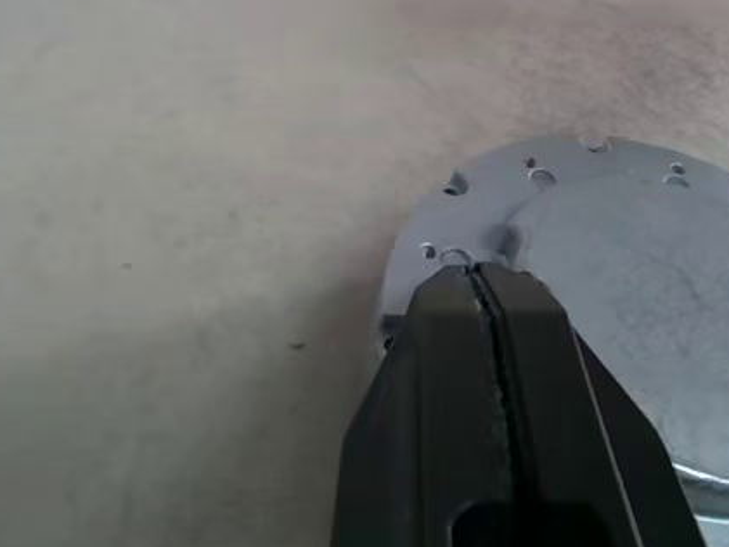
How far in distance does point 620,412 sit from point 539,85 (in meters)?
0.163

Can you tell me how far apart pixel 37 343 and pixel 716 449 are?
11.6cm

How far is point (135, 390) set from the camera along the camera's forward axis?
12.8 centimetres

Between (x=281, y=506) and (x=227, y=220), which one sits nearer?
(x=281, y=506)

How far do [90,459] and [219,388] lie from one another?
0.024 meters

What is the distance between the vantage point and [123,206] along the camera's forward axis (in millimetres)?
153

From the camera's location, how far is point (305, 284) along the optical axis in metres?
0.147

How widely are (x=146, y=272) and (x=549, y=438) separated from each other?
10.4 cm

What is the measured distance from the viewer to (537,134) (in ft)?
0.634

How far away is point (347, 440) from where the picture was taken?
0.221 ft

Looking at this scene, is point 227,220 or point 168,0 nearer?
point 227,220

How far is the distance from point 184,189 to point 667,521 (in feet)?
0.421

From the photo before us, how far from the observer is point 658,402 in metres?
0.093

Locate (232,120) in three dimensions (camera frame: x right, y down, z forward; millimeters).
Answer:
(-34, -40, 176)

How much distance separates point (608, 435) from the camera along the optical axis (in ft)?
0.204

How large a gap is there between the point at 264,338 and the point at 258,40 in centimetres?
10.3

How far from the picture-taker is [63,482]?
0.116 m

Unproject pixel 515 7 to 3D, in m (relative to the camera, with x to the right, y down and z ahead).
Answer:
(0.054, -0.095, 0.235)

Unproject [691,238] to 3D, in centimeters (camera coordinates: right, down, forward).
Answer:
(5.6, -0.6, 11.4)

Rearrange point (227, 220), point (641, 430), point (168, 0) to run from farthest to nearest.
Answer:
point (168, 0) > point (227, 220) > point (641, 430)

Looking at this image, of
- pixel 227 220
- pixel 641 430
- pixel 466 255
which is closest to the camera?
pixel 641 430

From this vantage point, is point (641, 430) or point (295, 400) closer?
point (641, 430)

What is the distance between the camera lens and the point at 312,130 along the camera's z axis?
17.8 centimetres
